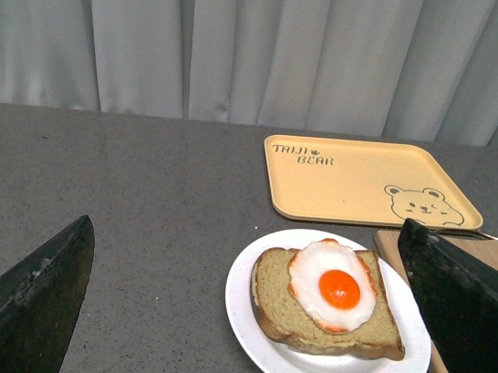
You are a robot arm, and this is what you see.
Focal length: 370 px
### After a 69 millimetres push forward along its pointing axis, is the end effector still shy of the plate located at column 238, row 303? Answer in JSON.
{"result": true}

